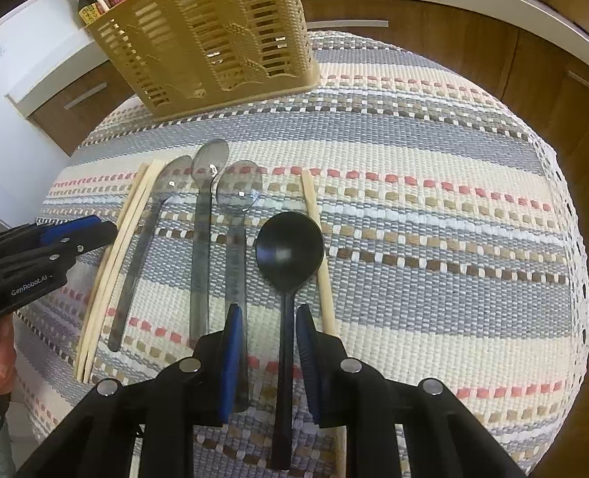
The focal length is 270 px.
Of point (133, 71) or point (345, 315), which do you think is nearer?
point (345, 315)

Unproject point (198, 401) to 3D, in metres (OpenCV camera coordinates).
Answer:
(-0.026, 0.045, 0.062)

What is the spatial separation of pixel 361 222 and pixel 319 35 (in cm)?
27.4

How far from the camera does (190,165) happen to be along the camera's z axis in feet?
0.693

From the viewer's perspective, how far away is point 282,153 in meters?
0.197

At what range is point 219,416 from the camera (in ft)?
0.195

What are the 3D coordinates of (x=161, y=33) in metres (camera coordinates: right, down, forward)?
(-0.105, -0.174, 0.159)

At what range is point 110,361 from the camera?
5.80 inches

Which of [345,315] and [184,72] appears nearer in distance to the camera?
[345,315]

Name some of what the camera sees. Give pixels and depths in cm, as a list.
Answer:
- black spoon (289, 244): 13.7 cm
- striped woven cloth (426, 226): 15.2 cm
- tan slotted utensil basket (209, 36): 16.8 cm

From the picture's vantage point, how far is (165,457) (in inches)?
1.50

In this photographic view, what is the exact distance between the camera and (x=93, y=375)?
5.67 inches

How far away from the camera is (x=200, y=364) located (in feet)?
0.237

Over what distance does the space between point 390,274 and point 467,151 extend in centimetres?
11.9

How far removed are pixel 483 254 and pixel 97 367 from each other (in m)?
0.275

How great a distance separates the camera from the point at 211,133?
0.226 m

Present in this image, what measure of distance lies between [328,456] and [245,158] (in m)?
0.206

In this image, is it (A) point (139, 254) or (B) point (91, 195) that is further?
(B) point (91, 195)
